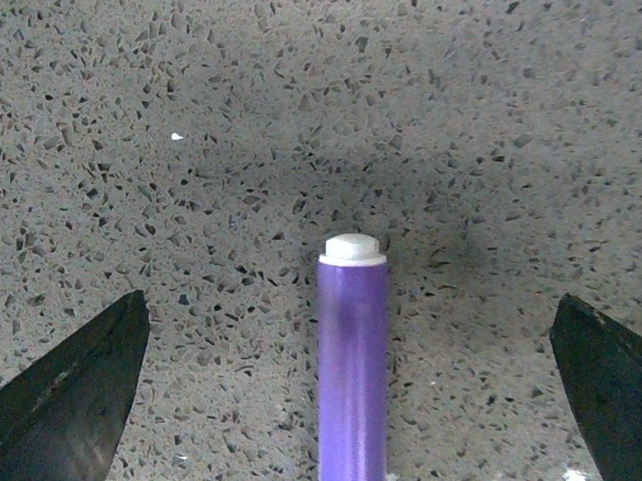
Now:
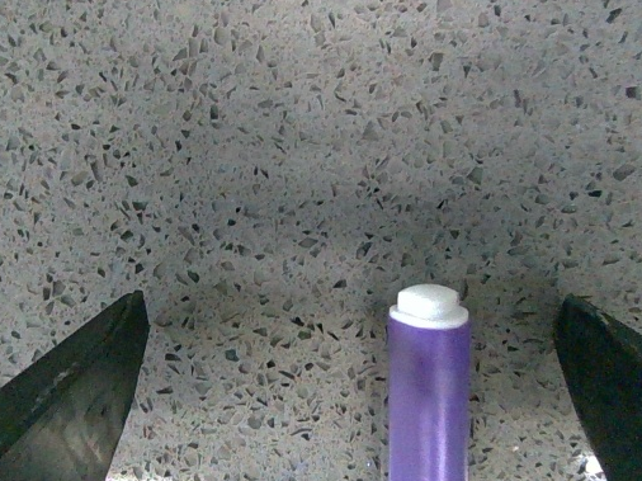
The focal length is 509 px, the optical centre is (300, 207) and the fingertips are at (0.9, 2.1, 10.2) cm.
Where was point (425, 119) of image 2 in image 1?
[352, 94]
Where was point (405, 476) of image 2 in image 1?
[332, 406]
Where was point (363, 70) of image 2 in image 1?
[299, 51]
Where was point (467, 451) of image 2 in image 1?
[389, 383]
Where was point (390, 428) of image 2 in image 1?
[320, 363]
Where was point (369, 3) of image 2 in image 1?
out of view
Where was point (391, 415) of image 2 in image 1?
[321, 349]
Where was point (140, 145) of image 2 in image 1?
[105, 114]
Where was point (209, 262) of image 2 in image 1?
[165, 216]
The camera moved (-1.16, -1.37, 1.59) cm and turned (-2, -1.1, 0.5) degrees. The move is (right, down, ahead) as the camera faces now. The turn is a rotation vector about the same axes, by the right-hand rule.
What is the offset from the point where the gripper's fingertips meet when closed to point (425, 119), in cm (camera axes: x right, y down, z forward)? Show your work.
In image 1: (352, 94)
Lens distortion: small
Without the rotation = (352, 94) rotated by (2, 1.1, -0.5) degrees = (361, 74)
Disparity in x = 361 − 425 = -64 px
Pixels from centre = 361 − 300 = 61 px
Depth = (focal length × move right − pixels from centre × move ahead) / disparity = (509 × (-1.16) − 61 × 1.59) / (-64) = (-590.44 − 96.99) / (-64) = -687.43 / (-64) = 10.7 cm
Right of the camera = (x − centre x) × depth / focal length = (425 − 300) × 10.7 / 509 = 2.6 cm
Down from the camera = (y − centre y) × depth / focal length = (119 − 207) × 10.7 / 509 = -1.8 cm
Offset = (right, down, depth) − fingertips = (2.6, -1.8, 10.7) − (0.9, 2.1, 10.2) = (1.7, -3.9, 0.5) cm
If I closed now, would that point be between the fingertips? no
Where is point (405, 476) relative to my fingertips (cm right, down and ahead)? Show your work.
In image 1: (332, 406)
Lens distortion: small
Without the rotation = (332, 406) rotated by (2, 1.1, -0.5) degrees = (343, 386)
Disparity in y = 386 − 476 = -90 px
Pixels from centre = 386 − 207 = 179 px
Depth = (focal length × move down − pixels from centre × move ahead) / disparity = (509 × (-1.37) − 179 × 1.59) / (-90) = (-697.33 − 284.61) / (-90) = -981.94 / (-90) = 10.9 cm
Right of the camera = (x − centre x) × depth / focal length = (405 − 300) × 10.9 / 509 = 2.2 cm
Down from the camera = (y − centre y) × depth / focal length = (476 − 207) × 10.9 / 509 = 5.8 cm
Offset = (right, down, depth) − fingertips = (2.2, 5.8, 10.9) − (0.9, 2.1, 10.2) = (1.3, 3.7, 0.7) cm
If I closed now, would that point be between the fingertips? no
